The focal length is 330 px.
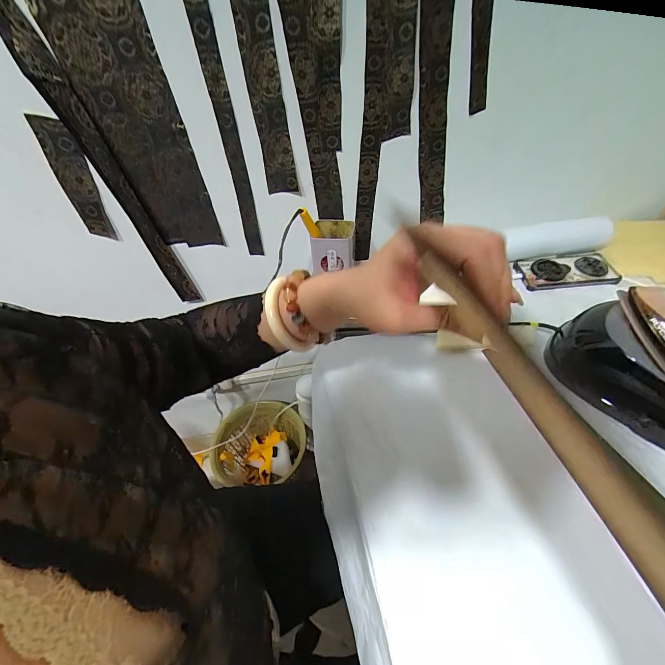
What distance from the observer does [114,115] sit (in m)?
0.44

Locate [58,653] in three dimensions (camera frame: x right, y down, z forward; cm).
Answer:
(-12.2, 14.3, 14.7)

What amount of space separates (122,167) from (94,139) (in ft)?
0.14

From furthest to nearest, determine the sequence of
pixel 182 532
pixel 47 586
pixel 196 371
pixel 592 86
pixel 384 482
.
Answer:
pixel 592 86, pixel 384 482, pixel 196 371, pixel 182 532, pixel 47 586

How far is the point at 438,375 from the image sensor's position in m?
0.49

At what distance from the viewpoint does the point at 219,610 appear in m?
0.23

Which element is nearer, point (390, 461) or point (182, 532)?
point (182, 532)

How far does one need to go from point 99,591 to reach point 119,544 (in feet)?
0.08

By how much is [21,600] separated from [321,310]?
0.771 feet

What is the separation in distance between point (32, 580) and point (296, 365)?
740mm

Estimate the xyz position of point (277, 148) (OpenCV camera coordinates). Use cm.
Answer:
(-8.2, -27.2, 49.0)

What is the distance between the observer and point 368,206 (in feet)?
1.91

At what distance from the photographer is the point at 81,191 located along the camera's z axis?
1.633 feet

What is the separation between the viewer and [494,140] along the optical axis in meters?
0.54

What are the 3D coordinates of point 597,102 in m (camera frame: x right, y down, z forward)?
(0.410, -0.357, 0.513)

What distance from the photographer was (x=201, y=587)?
22.6 cm

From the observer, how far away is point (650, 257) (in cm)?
62.2

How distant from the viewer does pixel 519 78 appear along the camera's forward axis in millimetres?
461

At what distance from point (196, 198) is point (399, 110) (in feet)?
1.10

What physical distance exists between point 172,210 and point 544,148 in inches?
24.70

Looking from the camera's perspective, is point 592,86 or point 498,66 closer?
point 498,66

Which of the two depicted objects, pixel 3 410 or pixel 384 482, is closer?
pixel 3 410

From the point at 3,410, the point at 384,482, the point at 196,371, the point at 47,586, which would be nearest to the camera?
the point at 47,586
